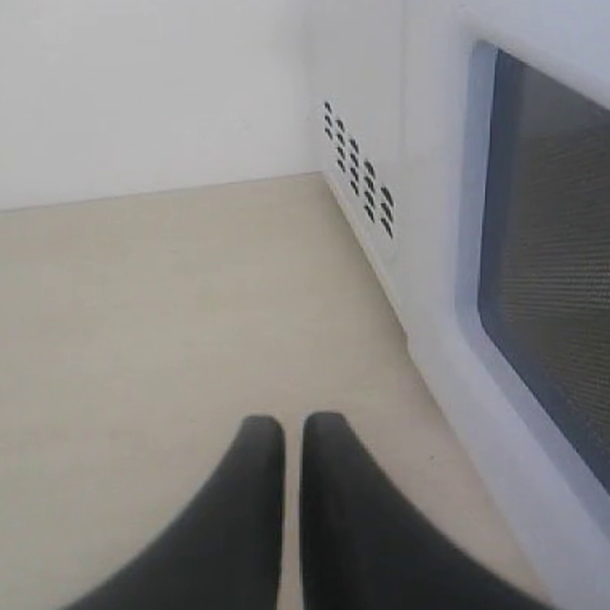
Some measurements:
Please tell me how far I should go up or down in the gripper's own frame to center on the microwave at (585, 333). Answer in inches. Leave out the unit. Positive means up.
-1.5
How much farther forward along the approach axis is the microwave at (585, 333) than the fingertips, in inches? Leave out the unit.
5.9
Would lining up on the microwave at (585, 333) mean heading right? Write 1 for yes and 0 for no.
1
